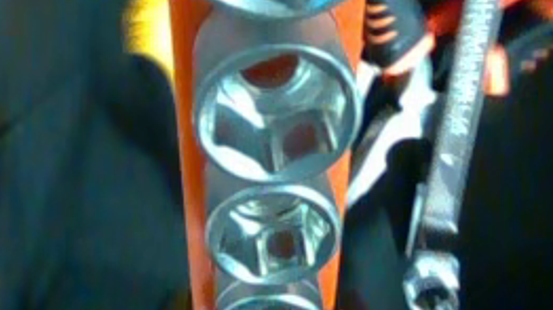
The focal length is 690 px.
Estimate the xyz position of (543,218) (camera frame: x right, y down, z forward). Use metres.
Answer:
(0.090, 0.021, 0.235)

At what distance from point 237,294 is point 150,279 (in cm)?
16.9

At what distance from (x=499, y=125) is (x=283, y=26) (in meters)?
0.174

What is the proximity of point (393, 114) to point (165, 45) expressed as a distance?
7.3cm

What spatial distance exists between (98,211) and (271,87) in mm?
180

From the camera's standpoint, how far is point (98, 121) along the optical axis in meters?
0.223

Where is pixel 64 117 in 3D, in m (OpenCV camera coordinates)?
(-0.069, -0.013, 0.222)

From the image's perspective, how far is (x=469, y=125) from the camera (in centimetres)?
19.9

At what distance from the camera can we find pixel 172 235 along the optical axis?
0.793ft

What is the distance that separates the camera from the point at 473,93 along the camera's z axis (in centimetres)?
19.6

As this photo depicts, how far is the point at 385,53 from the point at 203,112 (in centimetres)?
12.6

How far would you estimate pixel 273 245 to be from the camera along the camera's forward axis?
8.1 centimetres

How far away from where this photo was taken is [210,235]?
79mm

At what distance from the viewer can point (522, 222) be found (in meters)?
0.237

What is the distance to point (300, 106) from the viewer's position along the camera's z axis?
2.81 inches

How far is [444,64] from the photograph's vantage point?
19.7cm

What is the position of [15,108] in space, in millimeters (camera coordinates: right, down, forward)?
(-84, -15, 220)

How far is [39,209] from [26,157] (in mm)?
19
